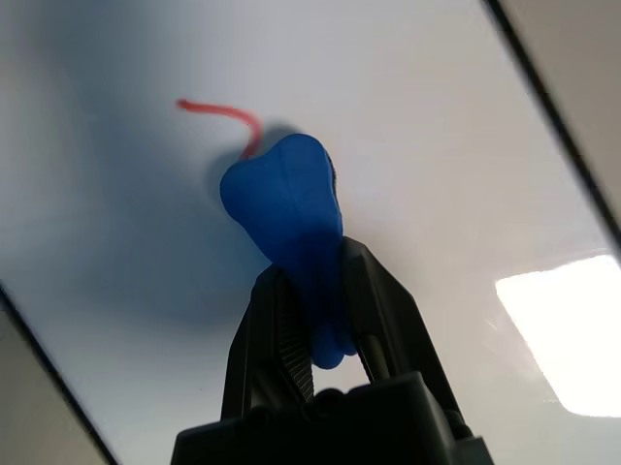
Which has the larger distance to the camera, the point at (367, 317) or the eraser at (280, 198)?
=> the eraser at (280, 198)
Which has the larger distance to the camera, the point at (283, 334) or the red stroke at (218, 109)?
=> the red stroke at (218, 109)
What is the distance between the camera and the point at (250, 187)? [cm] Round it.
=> 12 centimeters
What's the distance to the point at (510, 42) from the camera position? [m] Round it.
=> 0.13 meters
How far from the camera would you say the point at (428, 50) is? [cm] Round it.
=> 13 centimeters
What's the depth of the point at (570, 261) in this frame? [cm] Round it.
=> 15 centimeters
